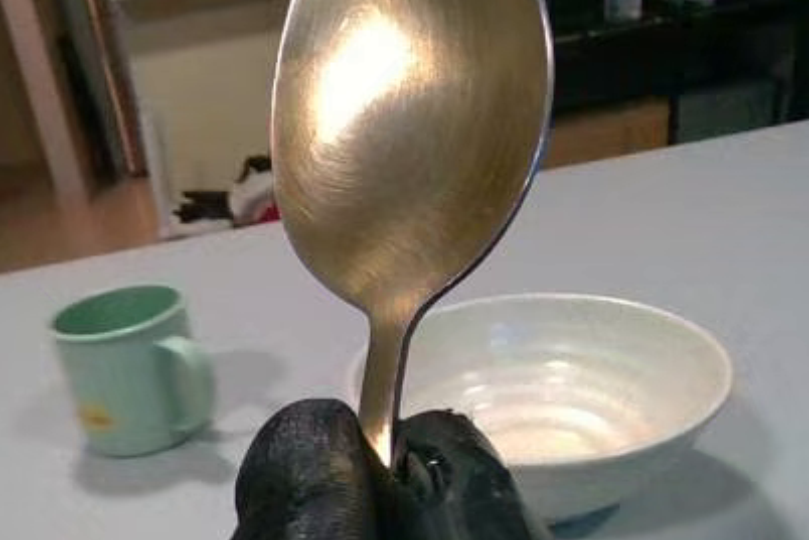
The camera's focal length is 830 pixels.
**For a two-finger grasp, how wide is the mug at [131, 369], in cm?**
7.4 cm or so.

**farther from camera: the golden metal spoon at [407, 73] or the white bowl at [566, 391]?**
Farther: the white bowl

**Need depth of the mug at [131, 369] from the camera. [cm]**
Close to 44.1 cm.

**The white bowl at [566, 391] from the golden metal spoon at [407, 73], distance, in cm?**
About 29.7 cm, straight-line.

